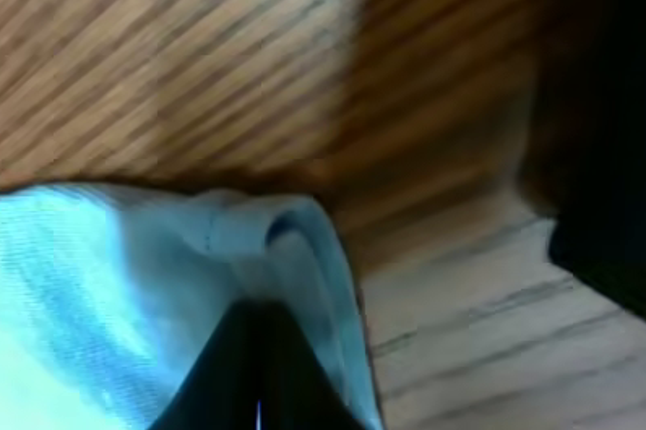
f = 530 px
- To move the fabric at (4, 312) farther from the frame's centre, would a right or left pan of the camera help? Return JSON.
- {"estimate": "right"}
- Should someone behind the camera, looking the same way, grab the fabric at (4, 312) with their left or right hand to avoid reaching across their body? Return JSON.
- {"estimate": "left"}
